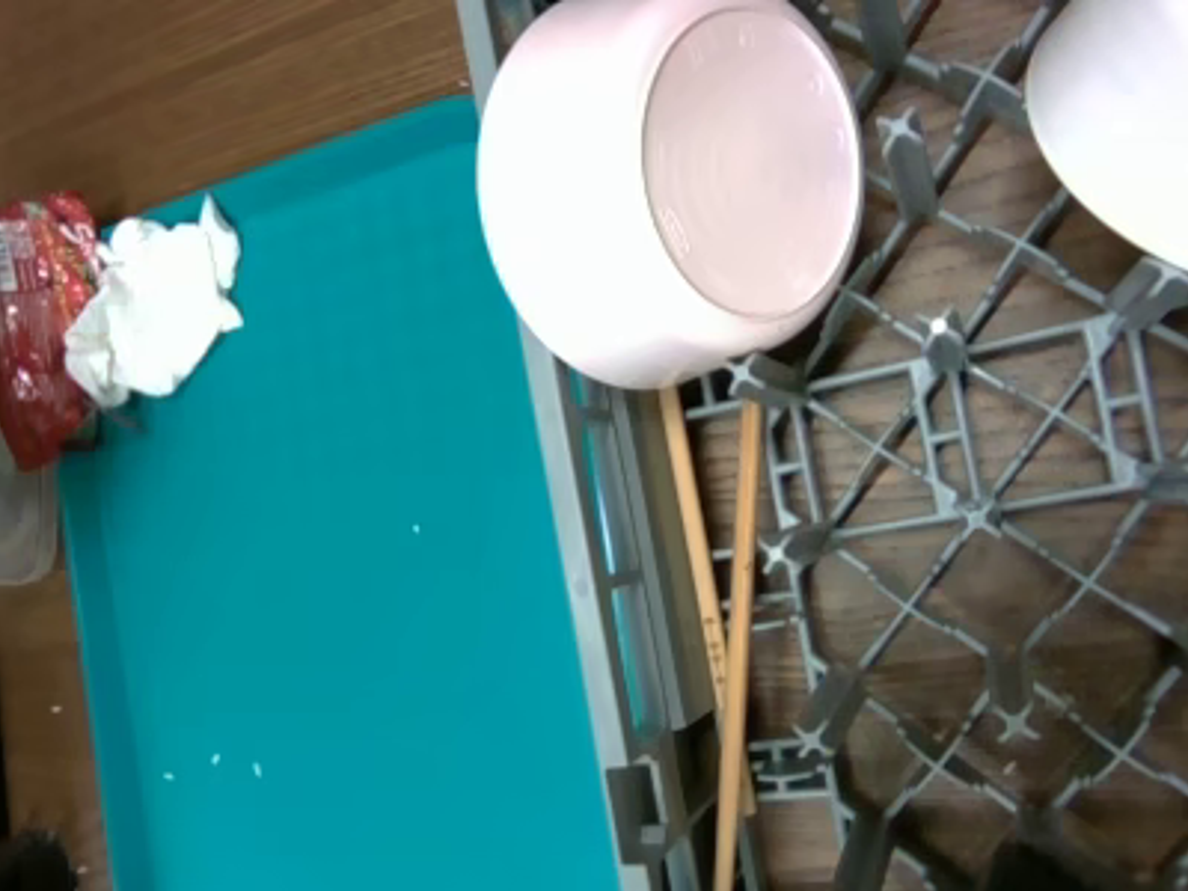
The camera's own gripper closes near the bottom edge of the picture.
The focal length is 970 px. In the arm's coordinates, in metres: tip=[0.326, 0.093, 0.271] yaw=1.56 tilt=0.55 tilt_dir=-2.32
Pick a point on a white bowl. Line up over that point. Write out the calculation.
White bowl: at (669, 176)
Going straight down, the gripper lands at: (848, 583)
Offset right in the image ~ -0.034 m
Offset up in the image ~ 0.114 m
Image right, in the arm's axes = (cos(yaw), sin(yaw)) = (cos(1.56), sin(1.56)) = (0.011, 1.000)
Image up, in the arm's axes = (-sin(yaw), cos(yaw)) = (-1.000, 0.011)
Move = offset right * image right + offset up * image up = -0.034 * (0.011, 1.000) + 0.114 * (-1.000, 0.011) = (-0.114, -0.033) m
Goal = tip + move = (0.326, 0.093) + (-0.114, -0.033) = (0.212, 0.060) m
Distance to move = sqrt((-0.114)**2 + (-0.033)**2) = 0.119 m
Lined up already (within 0.02 m)? 0.119 >= 0.02, so no
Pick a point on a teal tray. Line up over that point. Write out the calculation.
Teal tray: at (366, 871)
Going straight down, the gripper lands at: (848, 583)
Offset right in the image ~ -0.209 m
Offset up in the image ~ -0.147 m
Image right, in the arm's axes = (cos(yaw), sin(yaw)) = (cos(1.56), sin(1.56)) = (0.011, 1.000)
Image up, in the arm's axes = (-sin(yaw), cos(yaw)) = (-1.000, 0.011)
Move = offset right * image right + offset up * image up = -0.209 * (0.011, 1.000) + (-0.147) * (-1.000, 0.011) = (0.145, -0.211) m
Goal = tip + move = (0.326, 0.093) + (0.145, -0.211) = (0.471, -0.118) m
Distance to move = sqrt(0.145**2 + (-0.211)**2) = 0.256 m
Lined up already (within 0.02 m)? 0.256 >= 0.02, so no
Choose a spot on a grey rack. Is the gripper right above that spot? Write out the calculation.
Grey rack: at (1124, 470)
Going straight down, the gripper lands at: (848, 583)
Offset right in the image ~ 0.083 m
Offset up in the image ~ 0.041 m
Image right, in the arm's axes = (cos(yaw), sin(yaw)) = (cos(1.56), sin(1.56)) = (0.011, 1.000)
Image up, in the arm's axes = (-sin(yaw), cos(yaw)) = (-1.000, 0.011)
Move = offset right * image right + offset up * image up = 0.083 * (0.011, 1.000) + 0.041 * (-1.000, 0.011) = (-0.040, 0.083) m
Goal = tip + move = (0.326, 0.093) + (-0.040, 0.083) = (0.286, 0.176) m
Distance to move = sqrt((-0.040)**2 + 0.083**2) = 0.092 m
Lined up (within 0.02 m)? 0.092 >= 0.02, so no
